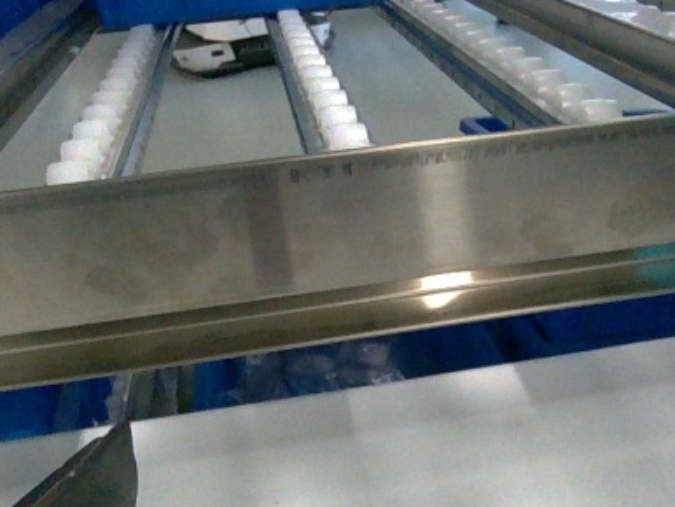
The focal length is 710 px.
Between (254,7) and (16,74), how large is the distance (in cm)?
30.6

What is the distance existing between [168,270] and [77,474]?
225 mm

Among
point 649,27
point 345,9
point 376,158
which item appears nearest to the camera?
point 376,158

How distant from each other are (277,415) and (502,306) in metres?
0.150

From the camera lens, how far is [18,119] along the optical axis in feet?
1.727

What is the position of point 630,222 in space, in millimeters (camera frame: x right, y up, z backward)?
(138, 14, -331)

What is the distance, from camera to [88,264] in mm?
299

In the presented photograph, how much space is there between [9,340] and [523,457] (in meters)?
0.269

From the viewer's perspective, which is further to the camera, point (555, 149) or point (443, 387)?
point (443, 387)

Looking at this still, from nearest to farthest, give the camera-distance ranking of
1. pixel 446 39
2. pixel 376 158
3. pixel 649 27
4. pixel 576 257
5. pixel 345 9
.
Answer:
pixel 376 158 → pixel 576 257 → pixel 649 27 → pixel 446 39 → pixel 345 9

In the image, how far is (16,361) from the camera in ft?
1.087

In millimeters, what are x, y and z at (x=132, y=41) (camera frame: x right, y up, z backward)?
(-194, 201, -692)

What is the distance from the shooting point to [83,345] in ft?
1.093

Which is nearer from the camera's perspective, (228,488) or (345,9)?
(228,488)

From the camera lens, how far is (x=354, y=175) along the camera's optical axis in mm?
296

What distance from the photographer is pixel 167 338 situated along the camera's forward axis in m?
0.337

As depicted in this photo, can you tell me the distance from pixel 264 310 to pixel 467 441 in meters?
0.141

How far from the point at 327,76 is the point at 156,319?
0.884ft

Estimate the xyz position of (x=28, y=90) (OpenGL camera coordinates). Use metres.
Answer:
(-0.236, 0.125, -0.558)

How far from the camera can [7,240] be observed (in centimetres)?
28.8

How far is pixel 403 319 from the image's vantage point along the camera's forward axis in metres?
0.341

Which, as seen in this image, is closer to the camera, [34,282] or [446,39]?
[34,282]

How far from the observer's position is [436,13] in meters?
0.704
